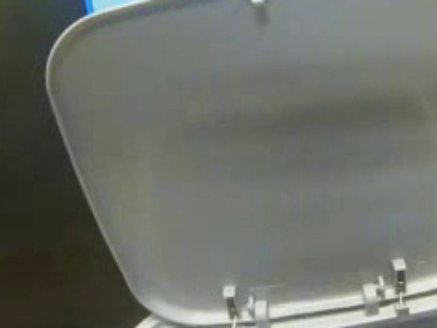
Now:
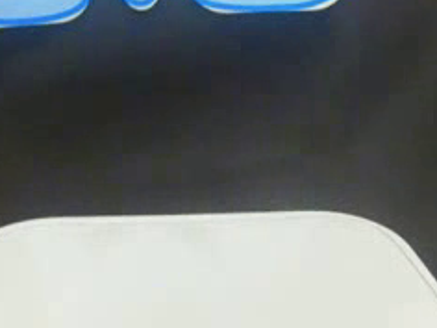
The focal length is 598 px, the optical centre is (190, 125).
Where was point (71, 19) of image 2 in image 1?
hidden
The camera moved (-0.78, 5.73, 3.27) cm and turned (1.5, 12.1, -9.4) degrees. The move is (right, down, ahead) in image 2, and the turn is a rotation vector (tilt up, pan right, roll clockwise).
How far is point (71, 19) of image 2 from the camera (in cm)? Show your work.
Same point in image 1: hidden, so can't triangulate
Depth ≈ 52.1 cm
